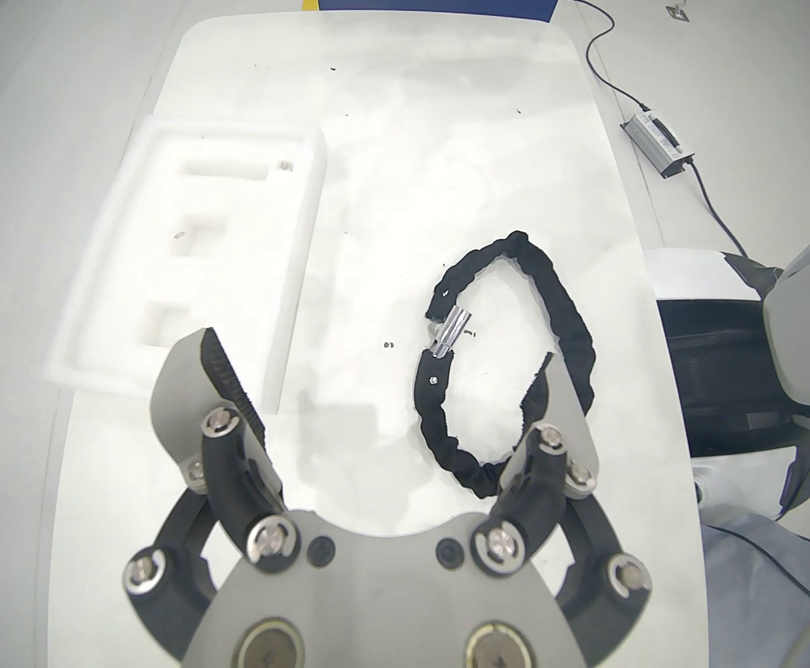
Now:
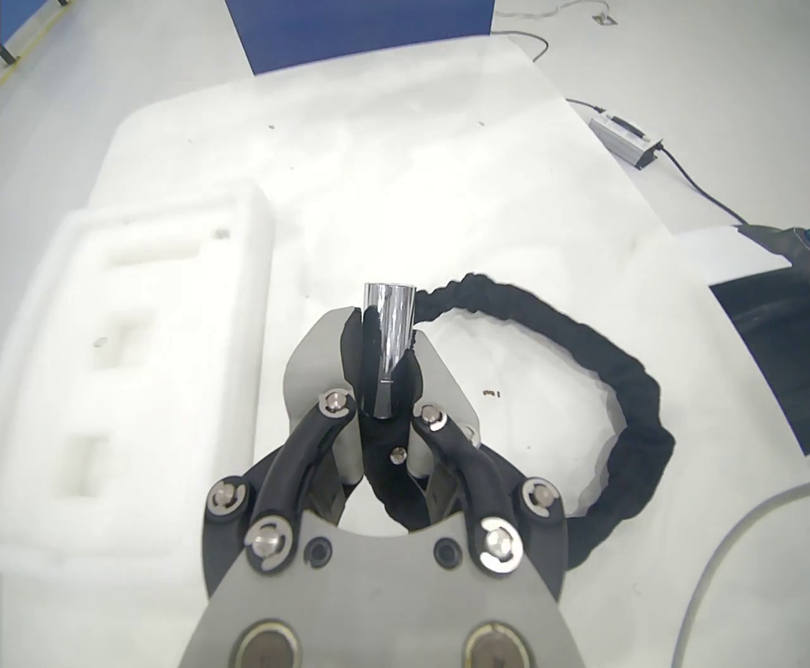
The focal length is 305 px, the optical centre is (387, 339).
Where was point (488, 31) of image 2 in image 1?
[549, 18]
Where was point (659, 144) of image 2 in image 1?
[689, 158]
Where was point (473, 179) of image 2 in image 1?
[498, 162]
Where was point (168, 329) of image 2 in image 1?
[237, 236]
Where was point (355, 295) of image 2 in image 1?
[384, 240]
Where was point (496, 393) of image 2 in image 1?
[473, 334]
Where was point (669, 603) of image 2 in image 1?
hidden
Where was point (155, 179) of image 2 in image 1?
[220, 96]
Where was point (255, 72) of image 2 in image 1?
[321, 7]
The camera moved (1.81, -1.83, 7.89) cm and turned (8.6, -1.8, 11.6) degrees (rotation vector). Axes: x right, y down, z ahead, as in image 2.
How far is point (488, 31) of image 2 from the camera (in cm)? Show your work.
In image 1: (549, 18)
Lens distortion: too large to triangulate
Depth by eye ≈ 46.4 cm
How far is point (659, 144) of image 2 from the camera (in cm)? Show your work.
In image 1: (689, 158)
Lens distortion: too large to triangulate
Depth by eye ≈ 108.1 cm
